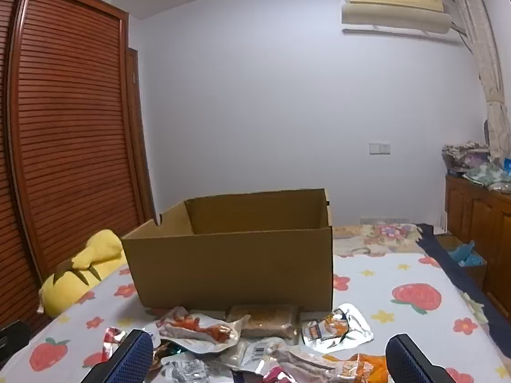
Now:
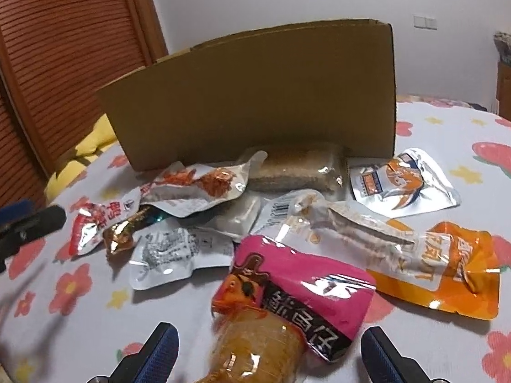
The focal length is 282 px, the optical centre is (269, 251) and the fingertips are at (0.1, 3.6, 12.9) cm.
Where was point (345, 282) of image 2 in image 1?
out of view
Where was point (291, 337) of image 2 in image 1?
out of view
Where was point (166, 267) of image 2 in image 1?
[191, 382]
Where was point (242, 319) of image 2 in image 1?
out of view
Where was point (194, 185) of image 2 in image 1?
[204, 333]
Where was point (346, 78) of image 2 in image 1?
[301, 265]
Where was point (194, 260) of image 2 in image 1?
[209, 379]
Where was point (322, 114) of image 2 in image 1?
[285, 286]
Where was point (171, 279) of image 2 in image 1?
out of view
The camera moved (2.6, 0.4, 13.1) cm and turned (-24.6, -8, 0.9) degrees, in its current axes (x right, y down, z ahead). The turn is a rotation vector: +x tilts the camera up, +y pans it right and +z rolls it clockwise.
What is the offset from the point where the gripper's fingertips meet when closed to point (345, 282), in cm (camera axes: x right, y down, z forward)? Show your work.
In image 1: out of view, so can't triangulate
Depth by eye ≈ 12.1 cm
Right of the camera ≈ 3.4 cm
Down from the camera ≈ 1.4 cm
From the fingertips = (right, down, depth) - fingertips = (3.4, 1.4, 12.1) - (0.1, 3.6, 12.9) = (3.3, -2.2, -0.8) cm
Between the fingers? no
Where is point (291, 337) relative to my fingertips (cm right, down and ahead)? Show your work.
In image 1: out of view, so can't triangulate
Depth by eye ≈ 11.0 cm
Right of the camera ≈ 0.9 cm
Down from the camera ≈ 3.5 cm
From the fingertips = (right, down, depth) - fingertips = (0.9, 3.5, 11.0) - (0.1, 3.6, 12.9) = (0.8, -0.1, -1.9) cm
Between the fingers? yes
